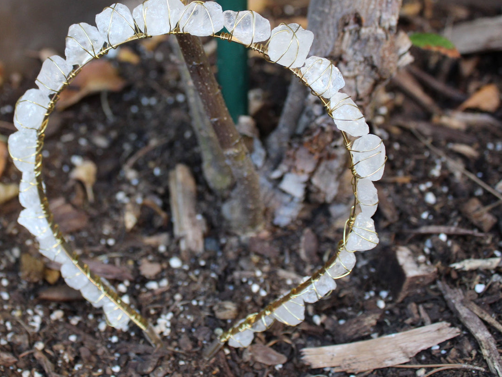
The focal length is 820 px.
Question: Estimate the camera's range to the green leaf at x=434, y=43. Use cm. A rough figure will do.
Answer: 42

Question: Give me the depth of the raw clear quartz crystal at x=158, y=15. Use cm. A rough figure will do.
Answer: 32

Question: the gold wire headband at x=197, y=25 vs the surface at x=1, y=207, which is further away
Answer: surface at x=1, y=207

Question: how far apart the green leaf at x=434, y=43 and the surface at x=404, y=90
Use cm. A rough figure will do.
Answer: 8

Question: how far is it the surface at x=128, y=264 to the raw clear quartz crystal at x=158, y=15
Use cm. A rough figure will do.
Answer: 16

Question: How much farther than the surface at x=128, y=264 is the surface at x=404, y=90 from the camera? Use cm. A rough figure will do.
Answer: 7

Question: Please report the distance between the lens and the surface at x=4, y=211. Use cm. A rough figure will do.
Answer: 45

Question: Taking depth into account, what's the distance between the gold wire headband at x=197, y=25 and the surface at x=4, y=211? Use cm. A rough figure will do.
Answer: 19

